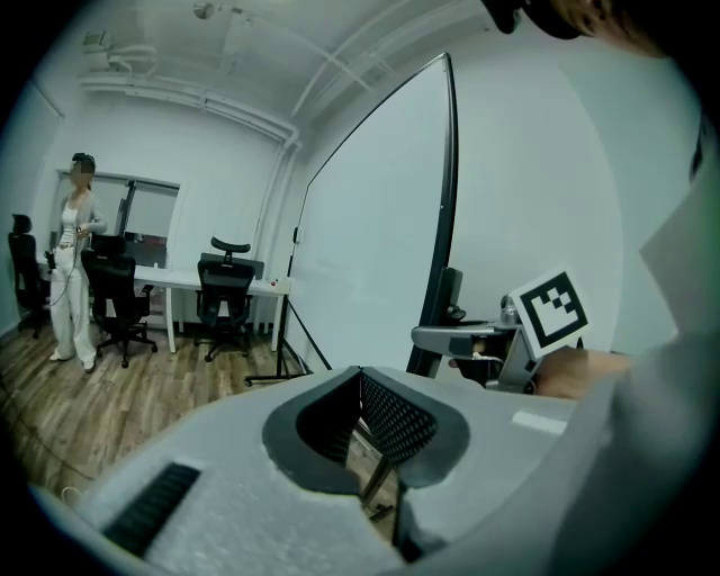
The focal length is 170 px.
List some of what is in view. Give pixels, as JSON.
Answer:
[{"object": "whiteboard", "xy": [370, 226]}]

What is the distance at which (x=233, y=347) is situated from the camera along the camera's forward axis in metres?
1.66

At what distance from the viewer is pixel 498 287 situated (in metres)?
0.58

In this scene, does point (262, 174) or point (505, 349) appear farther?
point (262, 174)

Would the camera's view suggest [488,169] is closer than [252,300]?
Yes

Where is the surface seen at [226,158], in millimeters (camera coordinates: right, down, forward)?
(-1756, -1671, 1561)

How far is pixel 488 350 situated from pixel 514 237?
2.271 feet

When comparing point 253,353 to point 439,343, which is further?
point 253,353

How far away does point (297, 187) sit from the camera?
7.604 ft

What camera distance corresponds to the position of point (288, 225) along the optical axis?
2328mm

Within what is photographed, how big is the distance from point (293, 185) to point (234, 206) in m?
0.92

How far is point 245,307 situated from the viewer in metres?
1.62

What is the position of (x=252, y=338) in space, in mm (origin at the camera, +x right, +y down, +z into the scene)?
(-1436, 702, 1982)

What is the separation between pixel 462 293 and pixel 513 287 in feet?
0.70

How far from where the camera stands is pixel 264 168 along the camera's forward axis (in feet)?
6.38

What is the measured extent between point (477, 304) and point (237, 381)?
72.13 inches

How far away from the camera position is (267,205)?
6.774 feet

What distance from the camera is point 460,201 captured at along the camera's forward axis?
0.72m
